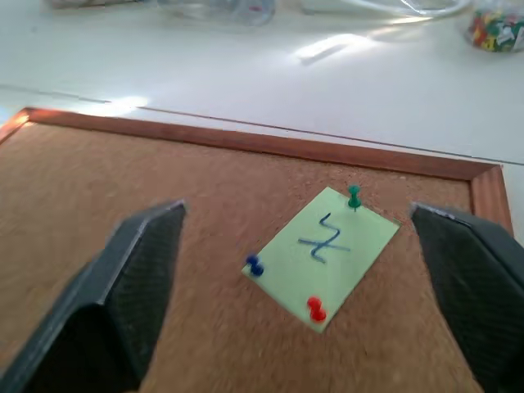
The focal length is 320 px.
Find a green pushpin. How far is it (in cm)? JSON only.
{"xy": [354, 204], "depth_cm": 19.3}
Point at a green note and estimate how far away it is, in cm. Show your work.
Position in the image: (293, 277)
Edges: (286, 225), (360, 279)
Apparent size = sqrt((360 - 286)**2 + (279 - 225)**2) = 92 px
Actual size ~ 5.0 cm
Depth = focal length * actual size / apparent size = 320 * 5.0 / 92 = 17.4 cm
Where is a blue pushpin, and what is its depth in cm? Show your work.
Position in the image: (257, 269)
Edges: (249, 255), (260, 275)
Apparent size = sqrt((260 - 249)**2 + (275 - 255)**2) = 23 px
Actual size ~ 1.3 cm
Depth = focal length * actual size / apparent size = 320 * 1.3 / 23 = 18.1 cm
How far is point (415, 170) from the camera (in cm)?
20.6
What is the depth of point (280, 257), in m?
0.177
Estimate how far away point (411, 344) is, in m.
0.143
